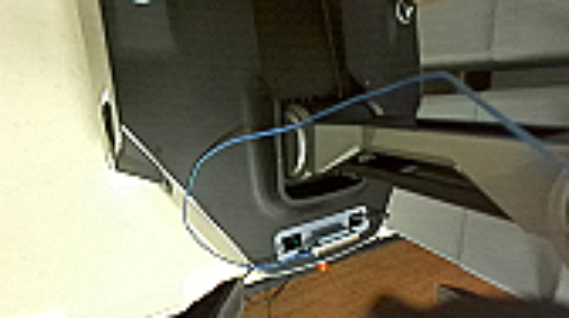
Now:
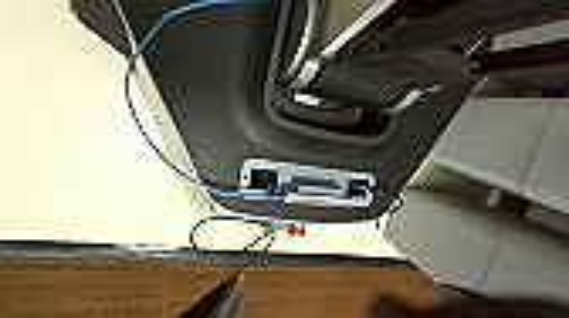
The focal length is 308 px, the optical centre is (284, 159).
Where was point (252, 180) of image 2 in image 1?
[284, 247]
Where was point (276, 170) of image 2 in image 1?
[298, 232]
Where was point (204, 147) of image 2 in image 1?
[245, 236]
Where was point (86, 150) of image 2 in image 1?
[122, 245]
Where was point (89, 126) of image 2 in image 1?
[119, 225]
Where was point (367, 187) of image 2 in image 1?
[362, 216]
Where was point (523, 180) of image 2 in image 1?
hidden
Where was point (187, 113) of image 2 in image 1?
[228, 219]
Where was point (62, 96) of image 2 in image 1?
[90, 210]
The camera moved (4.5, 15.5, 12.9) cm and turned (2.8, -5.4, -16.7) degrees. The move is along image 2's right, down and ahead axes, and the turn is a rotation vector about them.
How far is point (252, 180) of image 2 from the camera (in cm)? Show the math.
Same point in image 1: (284, 247)
Lens distortion: small
Without the rotation = (284, 247) rotated by (-2.8, 5.4, 16.7) degrees = (285, 264)
Disparity in y = 264 − 180 = 84 px
Pixels from centre = 264 − 159 = 105 px
Depth = (focal length × move down − pixels from centre × move ahead) / disparity = (308 × 15.5 − 105 × 12.9) / 84 = (4774 − 1354.5) / 84 = 3419.5 / 84 = 40.7 cm
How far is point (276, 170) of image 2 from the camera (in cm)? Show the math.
Same point in image 1: (298, 232)
Lens distortion: small
Without the rotation = (298, 232) rotated by (-2.8, 5.4, 16.7) degrees = (303, 254)
Disparity in y = 254 − 170 = 84 px
Pixels from centre = 254 − 159 = 95 px
Depth = (focal length × move down − pixels from centre × move ahead) / disparity = (308 × 15.5 − 95 × 12.9) / 84 = (4774 − 1225.5) / 84 = 3548.5 / 84 = 42.2 cm
